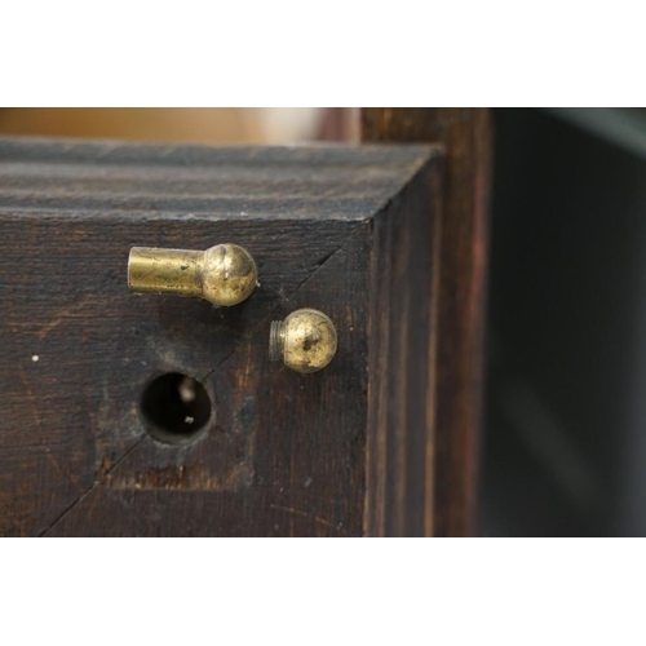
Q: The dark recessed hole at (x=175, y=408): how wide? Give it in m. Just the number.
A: 0.014
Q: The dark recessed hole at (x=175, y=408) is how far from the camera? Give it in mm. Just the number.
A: 252
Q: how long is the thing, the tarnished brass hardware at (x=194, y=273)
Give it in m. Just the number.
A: 0.024
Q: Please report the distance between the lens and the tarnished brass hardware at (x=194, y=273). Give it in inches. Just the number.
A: 9.0
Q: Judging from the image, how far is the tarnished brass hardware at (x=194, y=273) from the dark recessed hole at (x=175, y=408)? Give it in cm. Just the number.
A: 3.6
